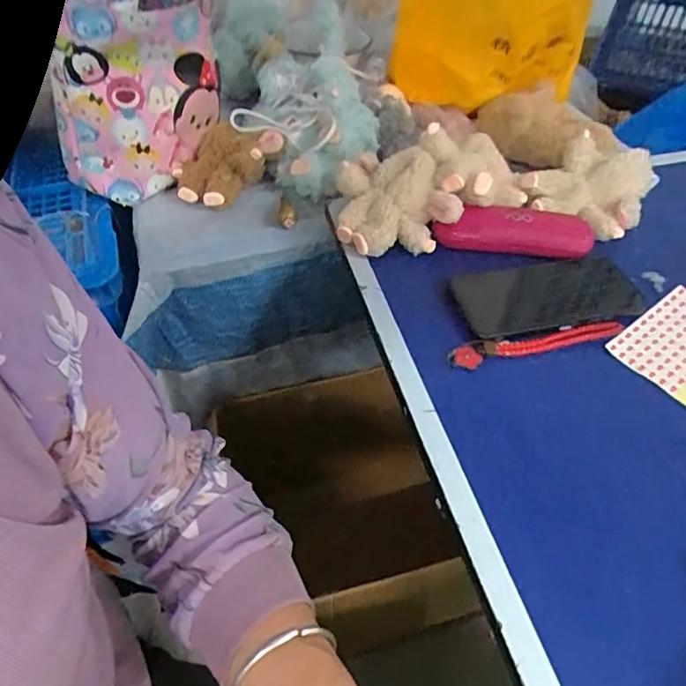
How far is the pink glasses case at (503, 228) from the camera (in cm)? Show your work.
Edge pixels: (432, 224), (594, 237)
True size ≈ 16.2 cm
Size in the image = sqrt((594 - 432)^2 + (237 - 224)^2) = 163 px
Focal length ≈ 540 px
Depth = focal length * true size / size in the image = 540 * 16.2 / 163 = 53.7 cm
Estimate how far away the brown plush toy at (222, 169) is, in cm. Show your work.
Edge pixels: (270, 130), (208, 207)
True size ≈ 11.5 cm
Size in the image = sqrt((270 - 208)^2 + (207 - 130)^2) = 99 px
Depth = focal length * true size / size in the image = 540 * 11.5 / 99 = 62.7 cm
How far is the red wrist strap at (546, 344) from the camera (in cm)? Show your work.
Edge pixels: (448, 360), (620, 332)
True size ≈ 14.7 cm
Size in the image = sqrt((620 - 448)^2 + (360 - 332)^2) = 174 px
Depth = focal length * true size / size in the image = 540 * 14.7 / 174 = 45.6 cm
